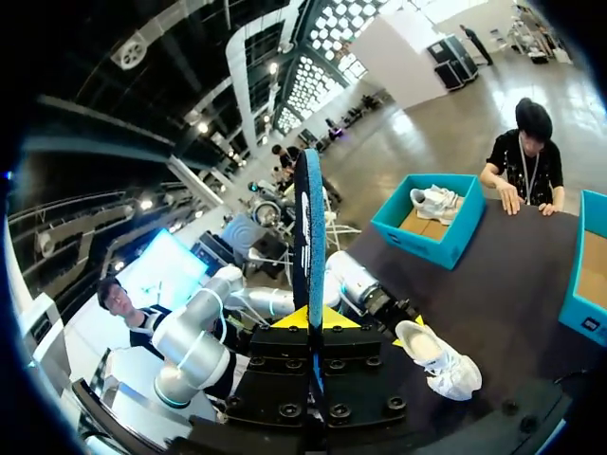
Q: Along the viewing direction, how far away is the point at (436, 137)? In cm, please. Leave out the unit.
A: 269.5
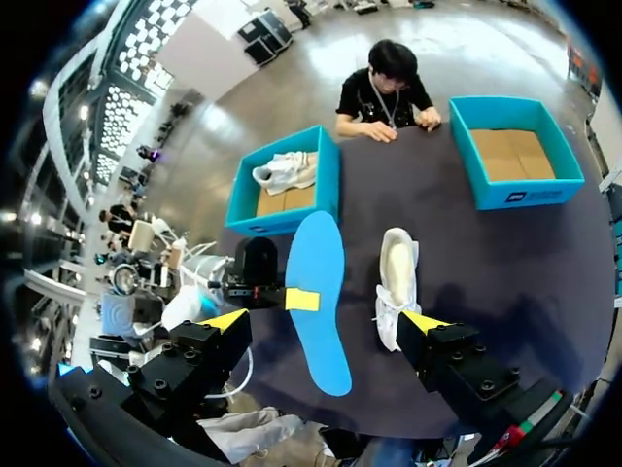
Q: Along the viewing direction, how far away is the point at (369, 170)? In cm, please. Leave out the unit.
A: 61.5
